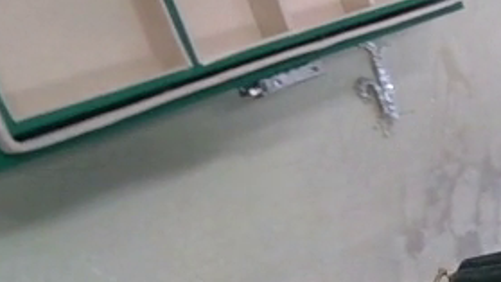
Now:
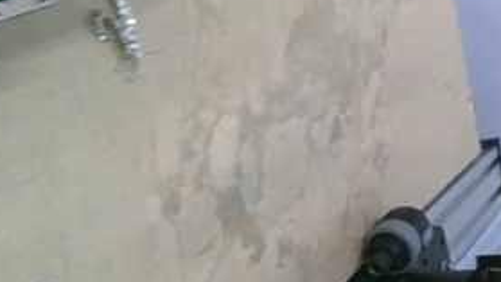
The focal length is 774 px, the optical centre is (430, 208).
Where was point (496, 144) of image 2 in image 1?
out of view
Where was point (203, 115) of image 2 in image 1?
[448, 167]
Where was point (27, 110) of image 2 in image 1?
[303, 159]
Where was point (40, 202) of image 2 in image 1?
[308, 234]
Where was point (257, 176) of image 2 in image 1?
[495, 224]
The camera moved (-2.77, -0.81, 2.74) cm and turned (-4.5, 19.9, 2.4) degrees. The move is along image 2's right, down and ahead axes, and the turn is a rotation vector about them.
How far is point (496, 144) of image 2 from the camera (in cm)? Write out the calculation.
In image 1: out of view, so can't triangulate
Estimated depth ≈ 80.3 cm
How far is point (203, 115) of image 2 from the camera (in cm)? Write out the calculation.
In image 1: (448, 167)
Lens distortion: small
Without the rotation = (448, 167) rotated by (4.5, -19.9, -2.4) degrees = (166, 106)
Disparity in x = 166 - 203 = -37 px
Pixels from centre = 166 - 430 = -264 px
Depth = (focal length × move right - pixels from centre × move ahead) / disparity = (774 × (-2.77) - (-264) × 2.74) / (-37) = (-2143.98 - (-723.36)) / (-37) = -1420.62 / (-37) = 38.4 cm
